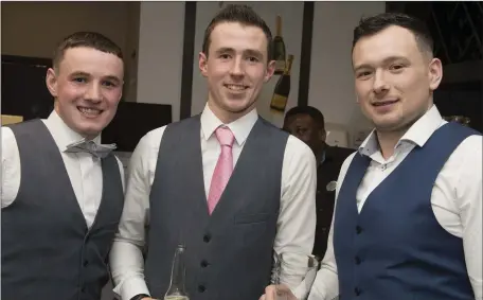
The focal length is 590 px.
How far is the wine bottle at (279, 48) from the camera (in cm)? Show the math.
Opposite edges: (279, 15), (279, 74)
Physical size ≈ 35.1 cm
Apparent size = 74 - 15 = 59 px
Depth = focal length · physical size / apparent size = 590 · 35.1 / 59 = 351.0 cm
